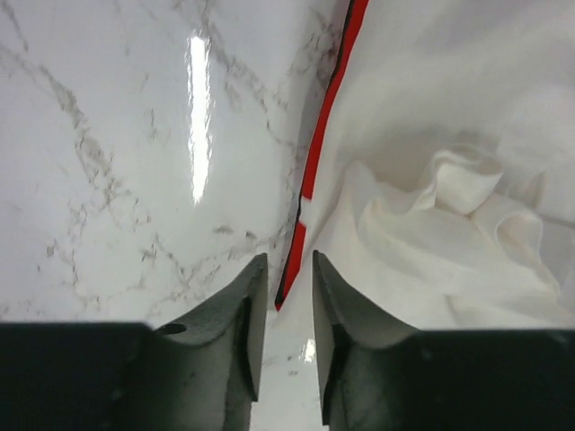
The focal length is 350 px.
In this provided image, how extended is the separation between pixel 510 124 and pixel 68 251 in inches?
12.63

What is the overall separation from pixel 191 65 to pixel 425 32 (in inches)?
5.13

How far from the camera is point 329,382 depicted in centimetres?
8.1

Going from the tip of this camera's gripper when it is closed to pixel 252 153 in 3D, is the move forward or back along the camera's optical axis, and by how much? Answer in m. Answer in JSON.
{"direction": "forward", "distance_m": 0.076}

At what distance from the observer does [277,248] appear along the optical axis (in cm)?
26.7

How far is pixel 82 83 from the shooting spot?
19.8 centimetres

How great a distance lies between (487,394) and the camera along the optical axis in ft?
0.10

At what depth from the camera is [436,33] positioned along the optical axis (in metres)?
0.19

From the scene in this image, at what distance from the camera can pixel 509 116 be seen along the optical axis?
218 mm

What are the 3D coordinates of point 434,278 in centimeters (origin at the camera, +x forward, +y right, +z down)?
(26.5, 10.7, 4.7)

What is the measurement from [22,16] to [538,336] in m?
0.25

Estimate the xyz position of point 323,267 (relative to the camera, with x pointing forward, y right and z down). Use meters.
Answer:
(0.124, 0.011, 0.018)

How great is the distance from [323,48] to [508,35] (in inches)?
4.06

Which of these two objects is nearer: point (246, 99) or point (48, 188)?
point (246, 99)

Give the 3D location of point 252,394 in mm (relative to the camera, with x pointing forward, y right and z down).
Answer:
(93, -11, 47)

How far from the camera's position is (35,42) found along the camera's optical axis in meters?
0.19

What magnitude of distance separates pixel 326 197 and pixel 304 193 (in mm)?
18

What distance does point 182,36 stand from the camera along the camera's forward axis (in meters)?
0.19

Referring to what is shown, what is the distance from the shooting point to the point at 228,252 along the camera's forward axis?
267 millimetres

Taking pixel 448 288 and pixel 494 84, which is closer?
pixel 494 84

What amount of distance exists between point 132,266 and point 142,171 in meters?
0.08

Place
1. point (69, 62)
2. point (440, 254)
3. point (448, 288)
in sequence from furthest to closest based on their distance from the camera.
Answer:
point (448, 288)
point (440, 254)
point (69, 62)

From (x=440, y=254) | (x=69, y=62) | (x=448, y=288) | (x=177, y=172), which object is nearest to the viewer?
(x=69, y=62)

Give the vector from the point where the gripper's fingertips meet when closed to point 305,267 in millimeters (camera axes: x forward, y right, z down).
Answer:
(129, 12, 21)

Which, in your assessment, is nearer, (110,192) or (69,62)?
(69,62)

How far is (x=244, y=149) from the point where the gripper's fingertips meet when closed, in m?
0.10

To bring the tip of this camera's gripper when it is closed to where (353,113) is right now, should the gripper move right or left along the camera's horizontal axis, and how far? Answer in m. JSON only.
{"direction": "right", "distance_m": 0.039}
